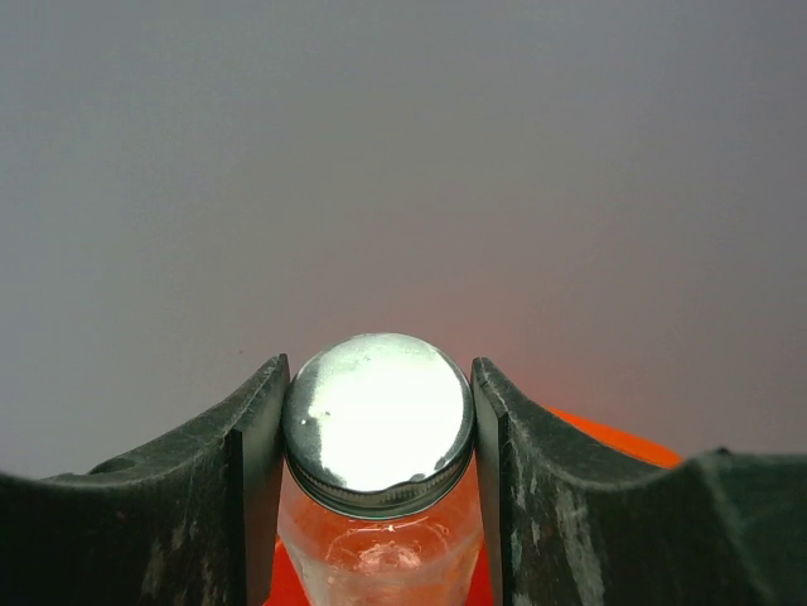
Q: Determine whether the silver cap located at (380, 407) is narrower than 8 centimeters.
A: Yes
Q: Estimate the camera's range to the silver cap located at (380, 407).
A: Close to 130 millimeters.
